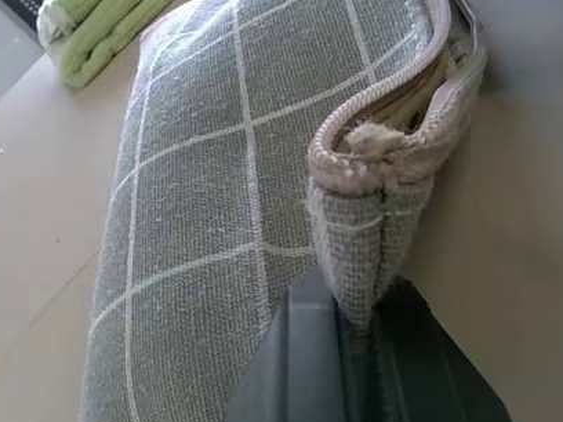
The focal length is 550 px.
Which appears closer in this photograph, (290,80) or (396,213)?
(396,213)

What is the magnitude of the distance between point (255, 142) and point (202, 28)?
0.077 m

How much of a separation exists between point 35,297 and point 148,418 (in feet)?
0.476

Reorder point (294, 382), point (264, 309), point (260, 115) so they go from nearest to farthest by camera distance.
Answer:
point (294, 382) < point (264, 309) < point (260, 115)

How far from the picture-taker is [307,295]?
0.076 metres

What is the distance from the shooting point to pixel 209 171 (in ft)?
0.564

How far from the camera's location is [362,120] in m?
0.084

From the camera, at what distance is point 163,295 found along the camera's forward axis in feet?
0.498

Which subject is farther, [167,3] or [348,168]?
[167,3]

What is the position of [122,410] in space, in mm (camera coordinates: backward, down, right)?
(-141, 53, -42)

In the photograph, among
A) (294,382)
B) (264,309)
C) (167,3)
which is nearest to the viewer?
(294,382)

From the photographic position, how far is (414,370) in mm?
65

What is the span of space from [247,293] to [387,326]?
0.073 m

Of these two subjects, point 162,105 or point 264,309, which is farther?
point 162,105

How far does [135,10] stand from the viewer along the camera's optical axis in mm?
400

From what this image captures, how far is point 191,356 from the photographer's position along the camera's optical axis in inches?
5.40

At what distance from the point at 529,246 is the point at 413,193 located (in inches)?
2.82

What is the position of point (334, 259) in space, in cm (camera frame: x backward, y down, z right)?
(-7.4, 0.7, 0.7)

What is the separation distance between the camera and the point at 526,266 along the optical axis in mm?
126

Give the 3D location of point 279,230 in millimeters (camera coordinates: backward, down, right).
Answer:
(-145, 6, -1)

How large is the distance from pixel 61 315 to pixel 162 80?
0.108 meters

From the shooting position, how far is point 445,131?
0.080 metres

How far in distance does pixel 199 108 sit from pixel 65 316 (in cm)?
11.0
